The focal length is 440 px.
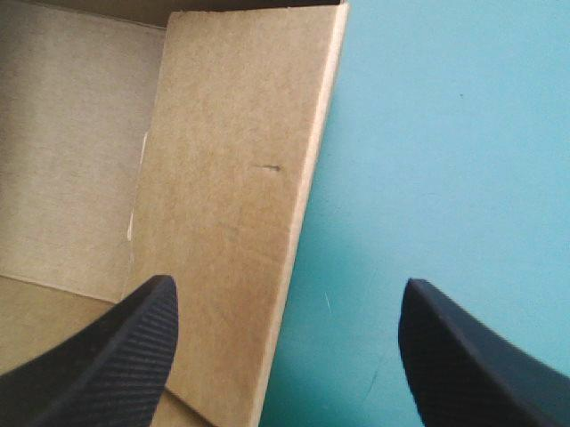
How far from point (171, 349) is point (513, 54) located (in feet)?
0.867

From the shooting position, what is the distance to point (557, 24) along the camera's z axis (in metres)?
0.272

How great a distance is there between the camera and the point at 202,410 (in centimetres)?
19.3

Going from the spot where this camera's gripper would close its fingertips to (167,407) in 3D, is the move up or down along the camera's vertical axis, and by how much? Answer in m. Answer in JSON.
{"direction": "down", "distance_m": 0.069}

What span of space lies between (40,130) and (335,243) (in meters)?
0.201

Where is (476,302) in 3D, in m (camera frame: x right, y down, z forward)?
(0.119, 0.067, 0.274)

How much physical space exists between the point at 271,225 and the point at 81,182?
0.167 m

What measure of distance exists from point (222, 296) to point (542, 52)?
24.1 cm

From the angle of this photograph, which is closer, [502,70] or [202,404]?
[202,404]

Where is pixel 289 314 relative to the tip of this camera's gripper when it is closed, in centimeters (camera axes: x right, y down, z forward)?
(0.2, 4.5, 15.8)

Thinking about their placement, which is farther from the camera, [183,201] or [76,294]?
[76,294]

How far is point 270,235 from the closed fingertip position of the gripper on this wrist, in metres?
0.052

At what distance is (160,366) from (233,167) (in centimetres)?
9.6

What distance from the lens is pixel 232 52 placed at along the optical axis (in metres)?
0.193

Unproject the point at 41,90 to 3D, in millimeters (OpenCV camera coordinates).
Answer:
(-154, -65, 282)

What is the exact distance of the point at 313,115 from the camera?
0.160 m

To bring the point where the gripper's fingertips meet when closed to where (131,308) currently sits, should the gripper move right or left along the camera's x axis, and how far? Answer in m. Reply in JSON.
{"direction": "left", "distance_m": 0.035}

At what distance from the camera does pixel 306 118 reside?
162mm

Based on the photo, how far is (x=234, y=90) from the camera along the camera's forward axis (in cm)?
19.1

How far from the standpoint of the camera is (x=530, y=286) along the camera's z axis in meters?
0.272

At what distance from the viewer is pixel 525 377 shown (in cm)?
7.5

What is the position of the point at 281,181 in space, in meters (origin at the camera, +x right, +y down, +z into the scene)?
(-0.001, -0.005, 0.169)

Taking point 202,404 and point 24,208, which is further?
point 24,208

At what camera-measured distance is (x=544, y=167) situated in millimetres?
272
